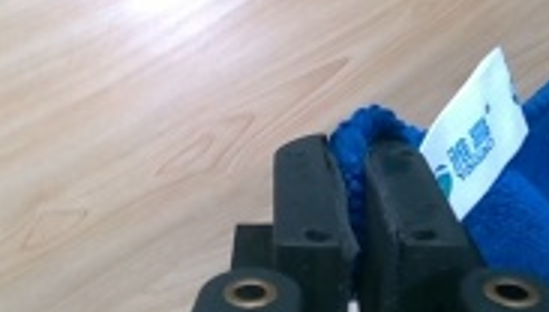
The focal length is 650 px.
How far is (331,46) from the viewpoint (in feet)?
1.254

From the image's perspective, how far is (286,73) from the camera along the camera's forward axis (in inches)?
14.36

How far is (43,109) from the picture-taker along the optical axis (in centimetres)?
33.4

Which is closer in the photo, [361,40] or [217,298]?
[217,298]

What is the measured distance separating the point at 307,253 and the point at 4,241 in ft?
0.794

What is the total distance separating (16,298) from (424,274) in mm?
233

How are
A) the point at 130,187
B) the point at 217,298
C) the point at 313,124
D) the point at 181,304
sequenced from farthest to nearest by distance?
the point at 313,124 > the point at 130,187 > the point at 181,304 > the point at 217,298

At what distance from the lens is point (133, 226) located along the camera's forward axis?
0.294 meters

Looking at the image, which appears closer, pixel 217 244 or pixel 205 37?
pixel 217 244

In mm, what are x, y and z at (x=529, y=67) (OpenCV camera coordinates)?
(151, -53, 385)

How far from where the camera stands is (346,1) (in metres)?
0.411

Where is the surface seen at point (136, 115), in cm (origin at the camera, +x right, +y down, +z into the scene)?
(-7.1, -2.1, 33.6)

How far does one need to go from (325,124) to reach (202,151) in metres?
0.067

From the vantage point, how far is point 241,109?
0.345 meters

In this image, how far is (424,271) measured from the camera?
7.6 cm

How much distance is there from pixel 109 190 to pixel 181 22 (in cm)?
12.6

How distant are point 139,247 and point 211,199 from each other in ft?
0.134

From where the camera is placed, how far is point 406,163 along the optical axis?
0.322ft

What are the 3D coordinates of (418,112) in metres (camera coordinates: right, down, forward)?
(0.078, -0.024, 0.353)

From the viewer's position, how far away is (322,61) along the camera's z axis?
37.4cm

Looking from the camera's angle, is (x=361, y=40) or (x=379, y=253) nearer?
(x=379, y=253)

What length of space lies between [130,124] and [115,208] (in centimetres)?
5.2

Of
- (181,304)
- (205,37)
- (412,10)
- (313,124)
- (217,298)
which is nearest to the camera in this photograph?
(217,298)
